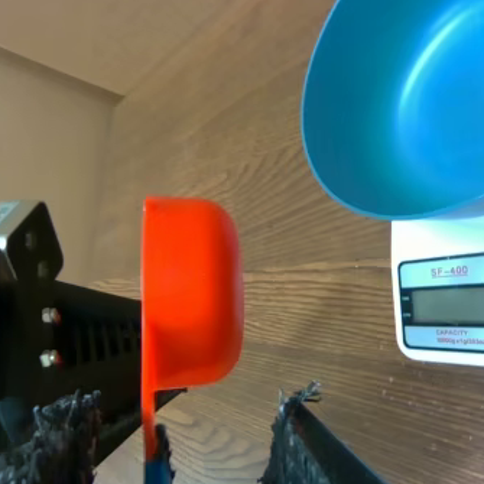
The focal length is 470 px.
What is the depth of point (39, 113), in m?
0.877
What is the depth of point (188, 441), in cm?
51.5
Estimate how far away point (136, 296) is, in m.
0.699
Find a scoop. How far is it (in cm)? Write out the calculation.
Pixel: (189, 252)
Opposite edges: (142, 329), (241, 329)
Apparent size = 241 - 142 = 99 px
Real size ≈ 2.7 cm
Distance = focal length · real size / apparent size = 470 · 2.7 / 99 = 12.8 cm
